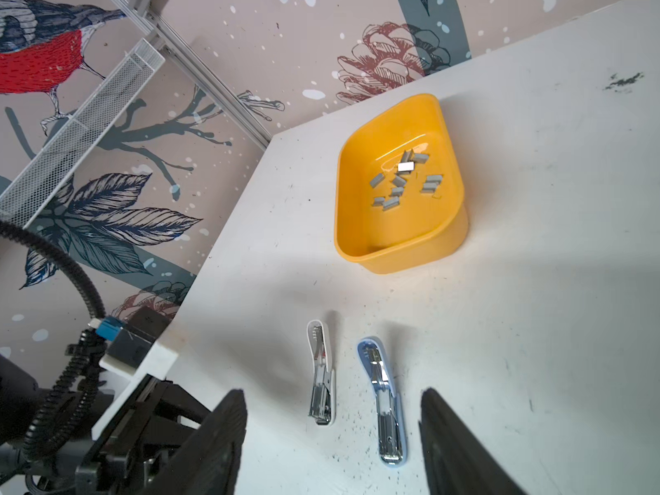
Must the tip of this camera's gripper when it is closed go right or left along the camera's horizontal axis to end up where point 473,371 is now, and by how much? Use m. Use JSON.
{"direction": "right", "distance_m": 0.134}

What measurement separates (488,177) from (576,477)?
0.913ft

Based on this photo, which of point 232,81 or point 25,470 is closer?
point 25,470

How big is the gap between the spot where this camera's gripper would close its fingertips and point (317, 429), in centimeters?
27.9

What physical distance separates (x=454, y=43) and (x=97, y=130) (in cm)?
73.5

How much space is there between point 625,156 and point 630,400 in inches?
8.23

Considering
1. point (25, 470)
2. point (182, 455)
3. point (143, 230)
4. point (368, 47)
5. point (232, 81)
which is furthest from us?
point (232, 81)

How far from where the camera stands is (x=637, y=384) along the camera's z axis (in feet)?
0.64

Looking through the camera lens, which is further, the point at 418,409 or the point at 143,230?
the point at 143,230

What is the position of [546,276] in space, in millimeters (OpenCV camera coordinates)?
(203, 25, 259)

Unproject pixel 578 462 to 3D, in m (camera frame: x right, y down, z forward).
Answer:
(0.176, 0.142, 0.197)

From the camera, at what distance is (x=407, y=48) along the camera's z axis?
52.6cm

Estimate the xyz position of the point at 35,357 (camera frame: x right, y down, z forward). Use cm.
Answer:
(-60.8, 21.3, 58.0)

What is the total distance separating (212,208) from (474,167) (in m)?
0.71

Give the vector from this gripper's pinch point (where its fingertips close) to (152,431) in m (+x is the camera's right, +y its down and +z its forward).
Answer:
(-0.143, 0.089, 0.131)

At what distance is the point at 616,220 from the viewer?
9.69 inches

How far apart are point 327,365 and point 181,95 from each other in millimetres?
775

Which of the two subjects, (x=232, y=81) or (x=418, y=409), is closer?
(x=418, y=409)

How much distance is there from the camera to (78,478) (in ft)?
0.64

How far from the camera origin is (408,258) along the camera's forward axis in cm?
32.2

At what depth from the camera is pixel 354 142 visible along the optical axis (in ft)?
1.51

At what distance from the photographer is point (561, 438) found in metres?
0.21

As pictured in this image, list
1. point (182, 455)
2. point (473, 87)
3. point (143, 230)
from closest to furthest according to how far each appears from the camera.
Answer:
point (182, 455)
point (473, 87)
point (143, 230)

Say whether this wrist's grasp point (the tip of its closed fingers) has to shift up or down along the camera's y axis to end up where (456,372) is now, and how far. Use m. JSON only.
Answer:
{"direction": "down", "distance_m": 0.064}

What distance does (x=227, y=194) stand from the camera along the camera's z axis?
33.71 inches

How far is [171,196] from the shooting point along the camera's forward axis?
749 millimetres

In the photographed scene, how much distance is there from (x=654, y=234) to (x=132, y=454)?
0.45 metres
